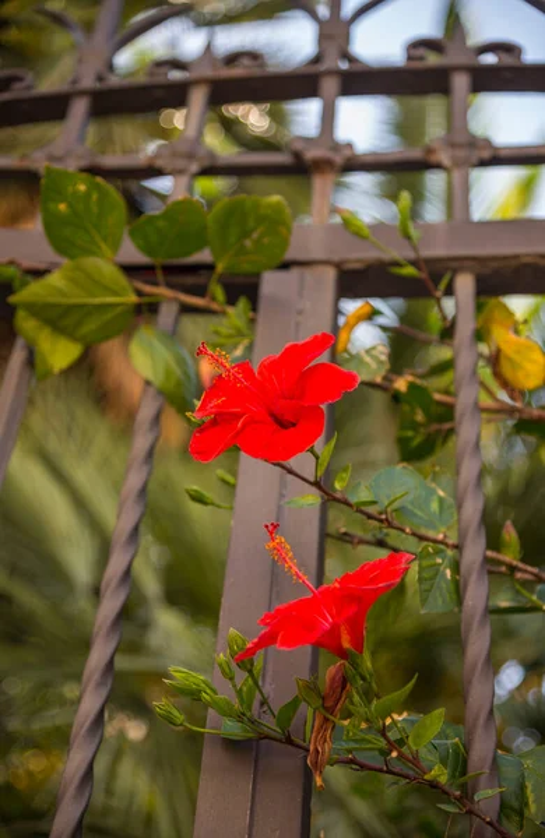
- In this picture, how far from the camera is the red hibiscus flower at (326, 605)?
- 24.4 in
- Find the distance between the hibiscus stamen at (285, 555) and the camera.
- 26.5 in
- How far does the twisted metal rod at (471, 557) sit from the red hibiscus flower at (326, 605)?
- 6.0 in
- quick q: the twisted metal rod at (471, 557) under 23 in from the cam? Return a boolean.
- false
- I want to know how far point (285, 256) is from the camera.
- 34.9 in
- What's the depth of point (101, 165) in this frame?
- 37.4 in
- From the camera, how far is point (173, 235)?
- 33.5 in
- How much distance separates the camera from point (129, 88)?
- 39.2 in
